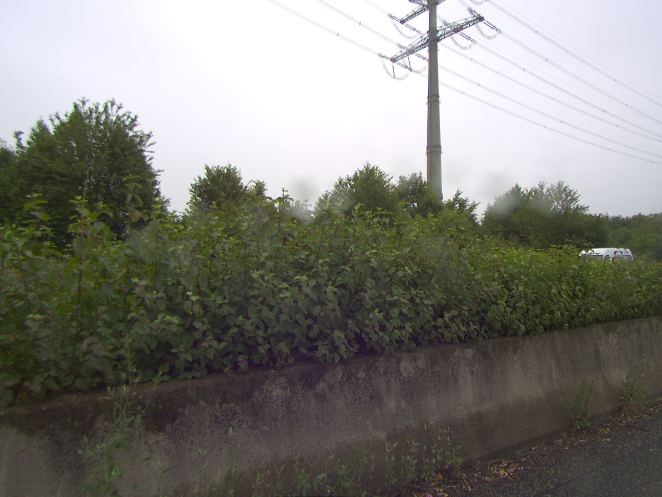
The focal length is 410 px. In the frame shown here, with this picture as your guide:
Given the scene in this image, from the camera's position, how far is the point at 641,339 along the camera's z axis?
4.77 meters

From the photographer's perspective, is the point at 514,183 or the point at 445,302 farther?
the point at 514,183

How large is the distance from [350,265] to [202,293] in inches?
39.7

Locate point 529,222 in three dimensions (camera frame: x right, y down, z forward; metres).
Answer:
(22.68, -2.86, 47.50)

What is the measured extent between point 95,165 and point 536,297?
2512cm

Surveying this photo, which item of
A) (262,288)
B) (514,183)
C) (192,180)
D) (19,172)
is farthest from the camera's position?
(514,183)

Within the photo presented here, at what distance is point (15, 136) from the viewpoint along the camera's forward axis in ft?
90.9

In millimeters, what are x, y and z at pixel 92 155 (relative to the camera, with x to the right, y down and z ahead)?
(-14768, -5551, 24783)

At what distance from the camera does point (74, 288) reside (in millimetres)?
1954

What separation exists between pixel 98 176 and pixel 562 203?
131 ft

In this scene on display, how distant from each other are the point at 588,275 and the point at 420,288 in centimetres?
246

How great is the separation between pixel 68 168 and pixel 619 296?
85.9 ft

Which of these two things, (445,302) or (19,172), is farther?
(19,172)

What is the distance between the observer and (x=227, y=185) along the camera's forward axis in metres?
31.3

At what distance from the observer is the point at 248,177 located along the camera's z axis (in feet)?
107

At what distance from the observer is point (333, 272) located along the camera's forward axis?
281 cm

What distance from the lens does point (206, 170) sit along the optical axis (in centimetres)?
3257

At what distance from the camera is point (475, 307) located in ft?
11.7

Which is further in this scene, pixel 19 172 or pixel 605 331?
pixel 19 172

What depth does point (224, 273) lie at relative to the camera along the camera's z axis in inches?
93.1

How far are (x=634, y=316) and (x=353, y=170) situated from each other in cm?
3479

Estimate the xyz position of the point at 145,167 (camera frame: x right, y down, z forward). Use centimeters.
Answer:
(-1228, -517, 2659)

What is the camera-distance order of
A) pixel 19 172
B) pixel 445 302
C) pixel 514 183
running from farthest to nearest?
pixel 514 183, pixel 19 172, pixel 445 302
